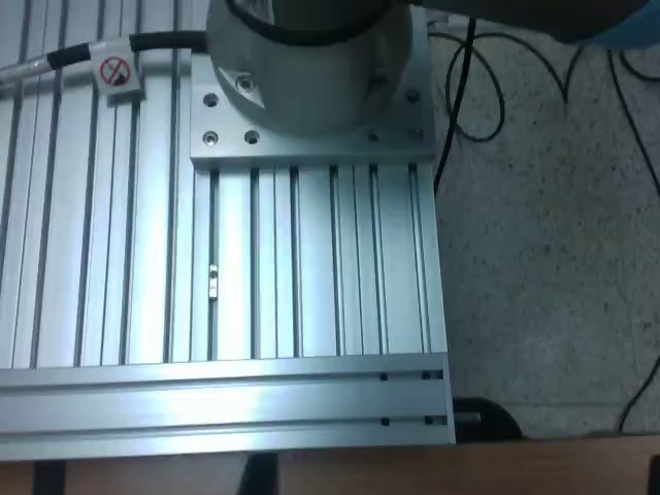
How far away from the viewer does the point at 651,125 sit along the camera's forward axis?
1.351 meters

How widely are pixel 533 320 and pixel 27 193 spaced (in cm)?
100.8

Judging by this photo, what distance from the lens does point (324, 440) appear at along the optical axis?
1.419 ft

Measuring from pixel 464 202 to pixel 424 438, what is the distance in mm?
928

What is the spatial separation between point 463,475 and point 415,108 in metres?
0.276

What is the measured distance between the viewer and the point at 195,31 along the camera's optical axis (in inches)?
18.58

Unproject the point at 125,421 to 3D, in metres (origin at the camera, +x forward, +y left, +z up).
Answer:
(0.430, 0.138, -0.116)

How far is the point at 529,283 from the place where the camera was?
4.139 feet

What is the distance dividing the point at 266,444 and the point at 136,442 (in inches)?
3.45

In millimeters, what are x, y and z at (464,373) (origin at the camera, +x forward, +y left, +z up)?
(1216, -261, -239)

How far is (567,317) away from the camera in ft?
4.085

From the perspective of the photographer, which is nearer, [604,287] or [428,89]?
[428,89]

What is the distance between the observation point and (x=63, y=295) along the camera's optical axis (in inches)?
17.77

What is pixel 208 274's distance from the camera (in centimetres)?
45.6

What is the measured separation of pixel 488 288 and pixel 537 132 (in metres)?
0.359

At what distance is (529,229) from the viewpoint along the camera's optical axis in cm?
129.1

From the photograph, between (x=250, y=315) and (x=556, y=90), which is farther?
(x=556, y=90)

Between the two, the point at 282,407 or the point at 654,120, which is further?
the point at 654,120

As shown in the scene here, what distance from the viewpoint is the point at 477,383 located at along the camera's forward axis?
1.212 m

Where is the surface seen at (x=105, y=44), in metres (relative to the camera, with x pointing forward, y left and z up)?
(0.470, 0.165, 0.151)

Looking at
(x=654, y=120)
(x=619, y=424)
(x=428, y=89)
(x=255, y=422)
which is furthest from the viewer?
(x=654, y=120)

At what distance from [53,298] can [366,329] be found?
22.4cm

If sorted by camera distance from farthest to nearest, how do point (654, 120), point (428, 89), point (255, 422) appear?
point (654, 120)
point (428, 89)
point (255, 422)
